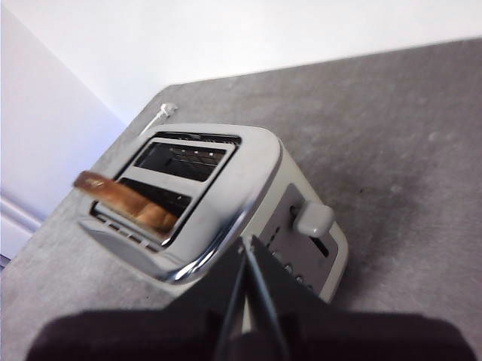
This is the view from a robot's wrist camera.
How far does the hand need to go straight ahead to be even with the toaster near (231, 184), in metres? 0.132 metres.
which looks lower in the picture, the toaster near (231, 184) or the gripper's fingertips The gripper's fingertips.
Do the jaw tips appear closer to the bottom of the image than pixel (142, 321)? No.
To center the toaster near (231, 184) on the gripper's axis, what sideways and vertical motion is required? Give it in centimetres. 1.2 centimetres to the left / 2.4 centimetres down.
